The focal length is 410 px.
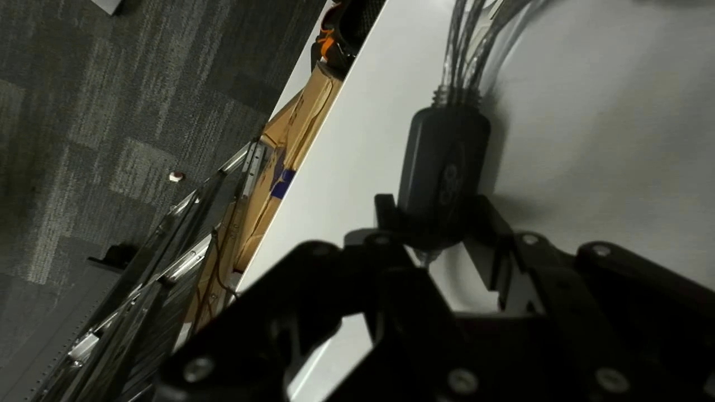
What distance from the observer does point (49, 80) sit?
153.0 centimetres

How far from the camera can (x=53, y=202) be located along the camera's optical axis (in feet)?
5.594

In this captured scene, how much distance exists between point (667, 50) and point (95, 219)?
6.655ft

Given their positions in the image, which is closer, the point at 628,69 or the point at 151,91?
the point at 628,69

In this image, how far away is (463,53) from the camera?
0.505ft

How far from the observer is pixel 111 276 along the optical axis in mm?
1629

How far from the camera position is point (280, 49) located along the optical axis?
157.4 centimetres

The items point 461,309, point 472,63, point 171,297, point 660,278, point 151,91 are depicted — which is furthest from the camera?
point 151,91

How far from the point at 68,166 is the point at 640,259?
199.5 cm

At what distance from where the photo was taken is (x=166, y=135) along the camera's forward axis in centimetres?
165.8

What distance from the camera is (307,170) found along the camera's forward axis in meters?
0.526

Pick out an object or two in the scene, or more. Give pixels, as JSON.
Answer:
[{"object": "black cable", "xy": [447, 159]}]

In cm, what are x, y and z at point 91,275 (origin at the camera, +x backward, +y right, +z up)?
(-164.5, -107.1, -29.2)

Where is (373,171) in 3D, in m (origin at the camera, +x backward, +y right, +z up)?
(-0.537, 0.020, 0.042)

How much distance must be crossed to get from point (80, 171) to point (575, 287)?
1.979 m

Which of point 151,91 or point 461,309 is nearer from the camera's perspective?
point 461,309

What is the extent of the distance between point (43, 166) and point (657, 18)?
2030 mm

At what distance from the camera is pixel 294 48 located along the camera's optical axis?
1.570 meters
